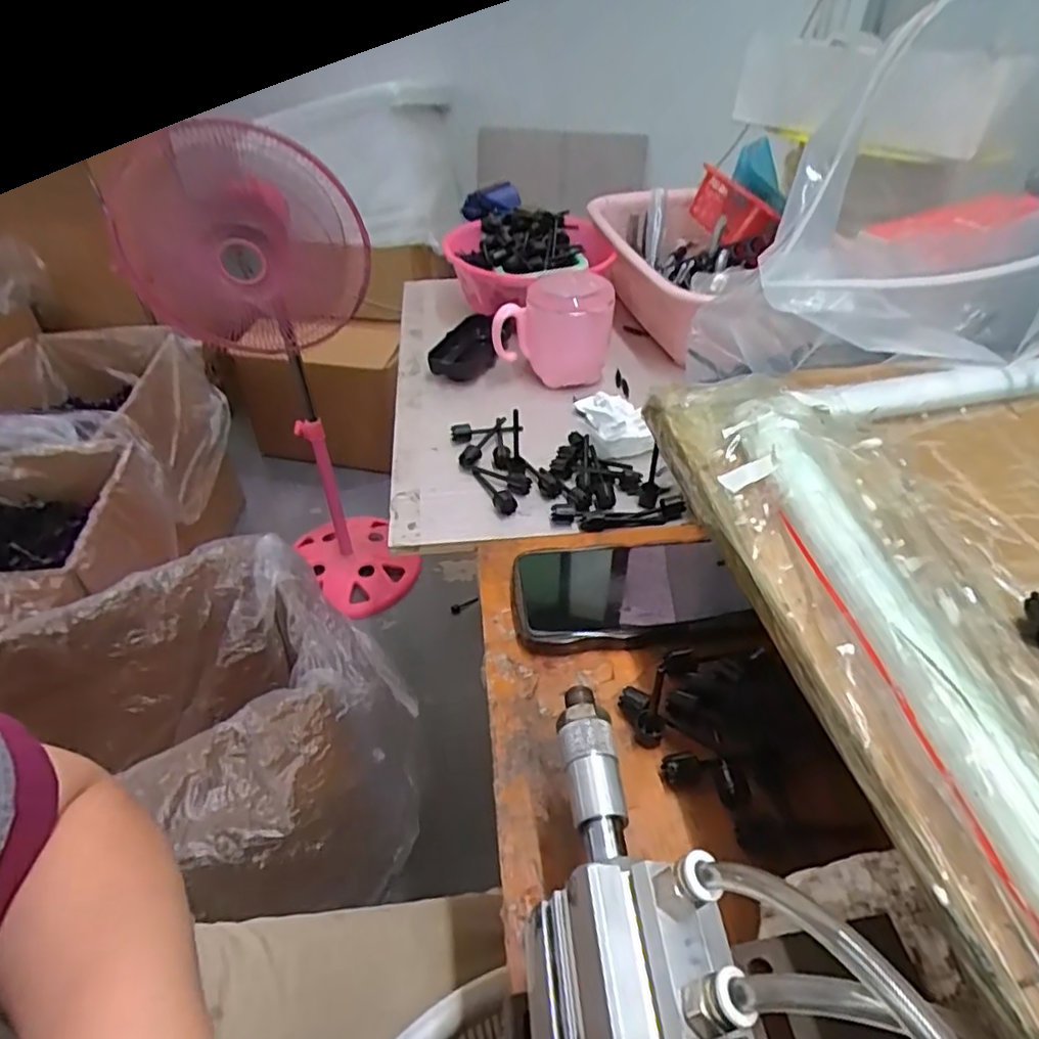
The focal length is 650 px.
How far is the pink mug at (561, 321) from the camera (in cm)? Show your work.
Edge pixels: (491, 326), (612, 326)
True size ≈ 11.7 cm
Size in pixels = 612 - 491 = 121 px
Distance = focal length * true size / size in pixels = 650 * 11.7 / 121 = 62.9 cm
